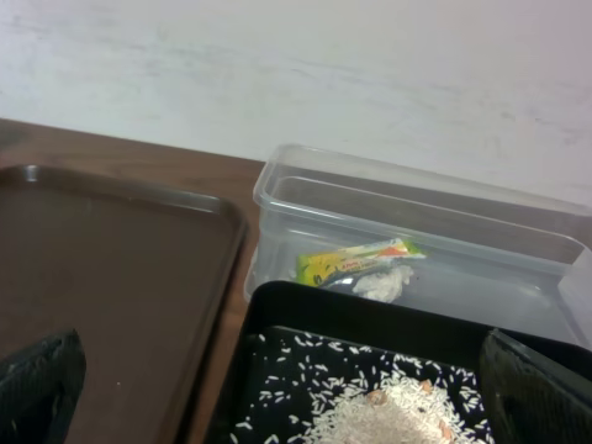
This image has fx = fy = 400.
> Depth of the surface at (286,392) from the viewer, in m? Leave out the unit.
0.276
> Tell me the distance from the viewpoint to the surface at (236,209). Report lengths in m. Leave out the unit.
0.452
> What's the depth to the surface at (130,365), in m? Leave out the unit.
0.273
> What's the distance from my viewpoint to the surface at (475,327), in m? Leave out the unit.
0.310
